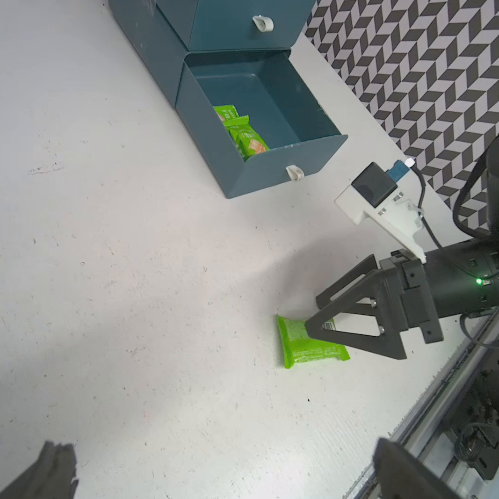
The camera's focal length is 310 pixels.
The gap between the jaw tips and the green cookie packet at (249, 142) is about 41.0 cm.
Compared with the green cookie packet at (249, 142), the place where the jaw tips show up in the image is lower.
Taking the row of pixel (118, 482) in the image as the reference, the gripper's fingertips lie above it.
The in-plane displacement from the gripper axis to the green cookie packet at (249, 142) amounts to 6.0 cm to the right and 4.0 cm up.
